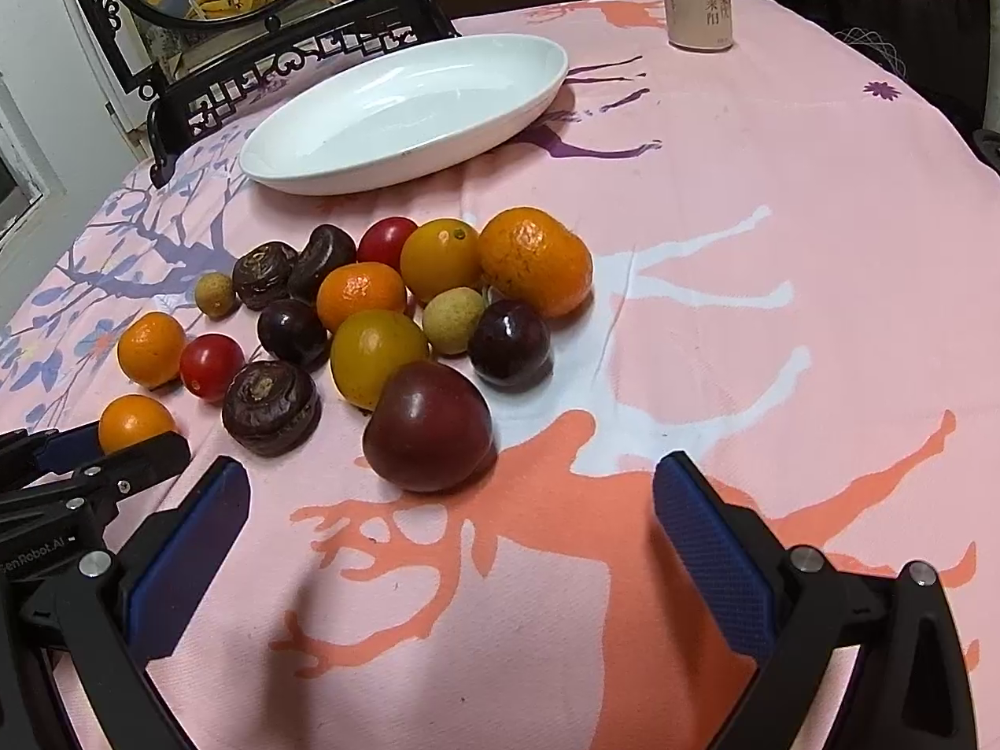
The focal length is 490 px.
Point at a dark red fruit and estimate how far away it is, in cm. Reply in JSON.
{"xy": [428, 433], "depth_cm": 13.3}
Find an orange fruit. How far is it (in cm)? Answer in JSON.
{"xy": [537, 263], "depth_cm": 16.4}
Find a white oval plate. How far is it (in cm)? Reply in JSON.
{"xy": [419, 109], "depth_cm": 36.4}
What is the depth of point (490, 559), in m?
0.129
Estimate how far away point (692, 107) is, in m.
0.276
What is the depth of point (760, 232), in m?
0.186
